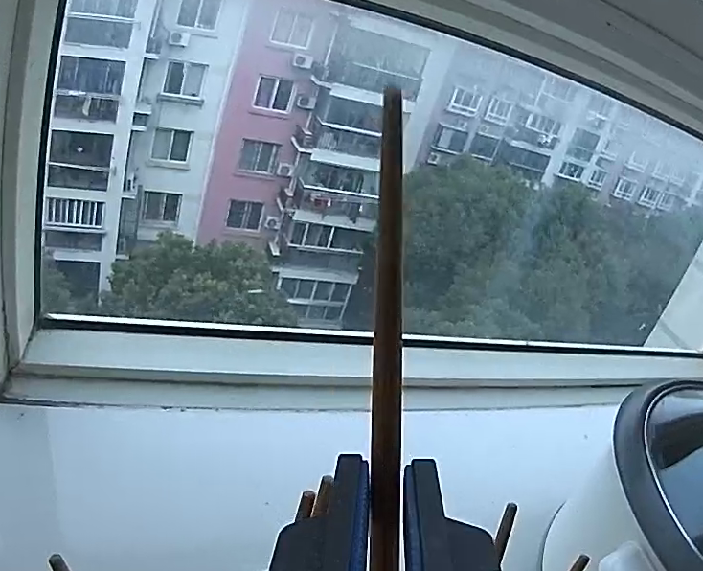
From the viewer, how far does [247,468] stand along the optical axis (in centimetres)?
40.6

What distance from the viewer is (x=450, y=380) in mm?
547

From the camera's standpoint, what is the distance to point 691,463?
297 mm

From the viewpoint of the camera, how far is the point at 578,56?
0.394m

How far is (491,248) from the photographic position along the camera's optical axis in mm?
535

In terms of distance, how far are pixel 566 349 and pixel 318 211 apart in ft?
1.154

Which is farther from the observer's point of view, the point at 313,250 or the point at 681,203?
the point at 681,203

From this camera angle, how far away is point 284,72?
1.286 ft

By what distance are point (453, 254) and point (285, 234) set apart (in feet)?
0.511

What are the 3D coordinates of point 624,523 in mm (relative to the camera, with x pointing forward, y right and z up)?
(267, 142, -123)

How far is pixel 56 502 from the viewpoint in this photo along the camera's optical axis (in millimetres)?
327

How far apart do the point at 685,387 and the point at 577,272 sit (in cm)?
23.2

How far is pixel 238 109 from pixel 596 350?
497 millimetres

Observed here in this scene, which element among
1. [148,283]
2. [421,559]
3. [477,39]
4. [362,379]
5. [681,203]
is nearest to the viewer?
[421,559]

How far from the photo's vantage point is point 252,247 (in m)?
0.463

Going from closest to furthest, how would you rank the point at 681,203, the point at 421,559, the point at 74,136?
the point at 421,559 → the point at 74,136 → the point at 681,203

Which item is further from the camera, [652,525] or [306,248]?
[306,248]

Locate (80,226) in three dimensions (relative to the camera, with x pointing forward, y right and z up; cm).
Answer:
(40.6, -20.1, 4.6)

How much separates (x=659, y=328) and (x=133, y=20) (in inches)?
26.80

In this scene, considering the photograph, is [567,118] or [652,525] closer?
[652,525]

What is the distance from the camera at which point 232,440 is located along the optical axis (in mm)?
424

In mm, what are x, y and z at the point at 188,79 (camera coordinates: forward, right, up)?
(374, -111, 141)

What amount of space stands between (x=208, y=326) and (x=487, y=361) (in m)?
0.277
